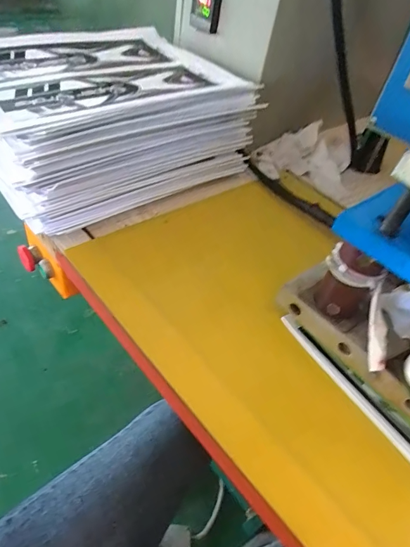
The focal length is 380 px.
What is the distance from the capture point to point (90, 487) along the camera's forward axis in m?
0.459

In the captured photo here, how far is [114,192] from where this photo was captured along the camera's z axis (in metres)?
0.462

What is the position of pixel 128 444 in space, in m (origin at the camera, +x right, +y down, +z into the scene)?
(-0.109, 0.245, 0.516)

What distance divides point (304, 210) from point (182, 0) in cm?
40.5

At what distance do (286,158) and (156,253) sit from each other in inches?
13.69

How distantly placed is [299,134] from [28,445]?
3.786 ft

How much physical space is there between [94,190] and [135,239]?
7.3cm

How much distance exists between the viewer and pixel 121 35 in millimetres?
616

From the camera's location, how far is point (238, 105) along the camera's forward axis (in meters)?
0.529

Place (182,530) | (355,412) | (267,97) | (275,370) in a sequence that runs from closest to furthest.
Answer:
(355,412) → (275,370) → (267,97) → (182,530)

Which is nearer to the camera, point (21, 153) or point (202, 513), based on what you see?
point (21, 153)

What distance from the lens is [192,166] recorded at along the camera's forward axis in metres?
0.534

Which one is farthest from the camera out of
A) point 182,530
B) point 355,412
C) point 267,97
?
point 182,530

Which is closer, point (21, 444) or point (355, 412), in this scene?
point (355, 412)

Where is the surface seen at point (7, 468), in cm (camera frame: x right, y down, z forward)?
(-60.1, 59.3, 107.0)

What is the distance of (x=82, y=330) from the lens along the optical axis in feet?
4.484

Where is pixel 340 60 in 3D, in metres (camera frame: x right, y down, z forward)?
(0.192, -0.301, 0.587)

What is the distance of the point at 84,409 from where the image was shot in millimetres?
1196

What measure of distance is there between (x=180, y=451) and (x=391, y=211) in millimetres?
398

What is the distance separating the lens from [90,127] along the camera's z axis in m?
0.391

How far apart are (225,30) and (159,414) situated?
70.4 centimetres

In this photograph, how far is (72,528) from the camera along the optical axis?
0.422m
